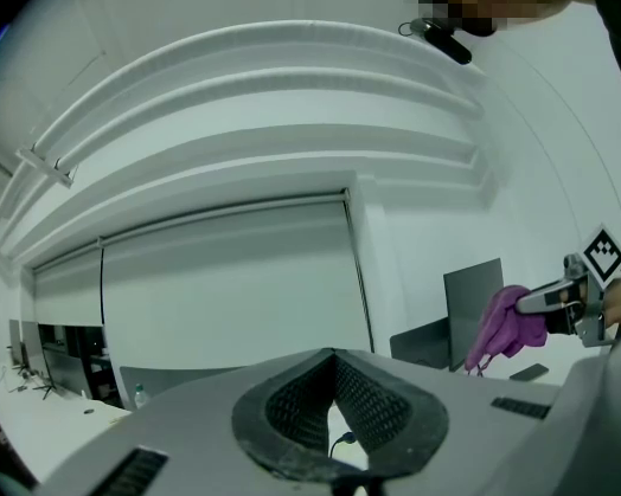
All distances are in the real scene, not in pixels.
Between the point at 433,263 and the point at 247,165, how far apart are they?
107.4 centimetres

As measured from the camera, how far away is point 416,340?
1.977 ft

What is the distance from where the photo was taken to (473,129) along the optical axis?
36.22 inches

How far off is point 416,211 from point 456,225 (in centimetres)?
30.6

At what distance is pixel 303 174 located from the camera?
865 mm

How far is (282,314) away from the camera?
87.4cm

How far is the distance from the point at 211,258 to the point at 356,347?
919mm

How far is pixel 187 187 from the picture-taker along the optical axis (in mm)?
808

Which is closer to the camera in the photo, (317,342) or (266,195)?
(317,342)

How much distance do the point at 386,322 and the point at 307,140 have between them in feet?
3.286

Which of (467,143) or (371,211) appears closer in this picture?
(371,211)

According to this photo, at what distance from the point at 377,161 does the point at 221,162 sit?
85.7 centimetres

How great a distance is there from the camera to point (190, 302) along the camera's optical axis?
2.839 feet

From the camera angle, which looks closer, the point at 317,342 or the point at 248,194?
the point at 317,342

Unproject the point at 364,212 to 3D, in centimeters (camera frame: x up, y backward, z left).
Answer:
(17.7, -83.7, -26.0)

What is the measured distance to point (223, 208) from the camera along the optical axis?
0.982 m

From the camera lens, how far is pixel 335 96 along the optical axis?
35.18 inches

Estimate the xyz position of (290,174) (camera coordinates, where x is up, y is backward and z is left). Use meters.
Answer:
(0.360, -0.852, 0.100)

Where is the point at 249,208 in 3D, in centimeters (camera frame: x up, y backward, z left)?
(22.3, -99.6, 34.7)

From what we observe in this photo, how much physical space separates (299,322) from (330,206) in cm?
67.5

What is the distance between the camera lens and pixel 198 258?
92.8 centimetres
